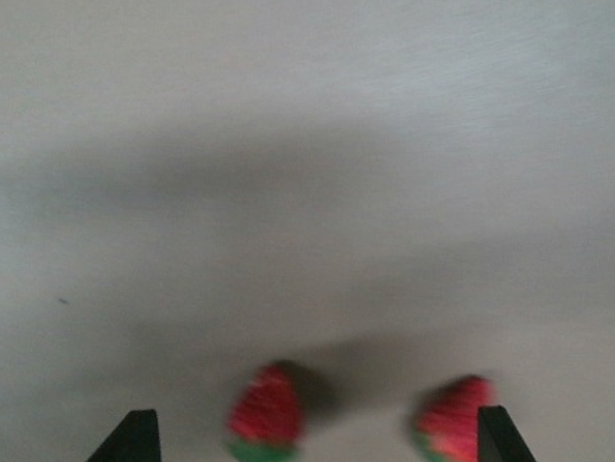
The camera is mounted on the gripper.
To point right at the strawberry at pixel (x=265, y=425), I need to shift 1 inch to the left and 1 inch down.
The strawberry at pixel (x=265, y=425) sits 8 inches from the camera.
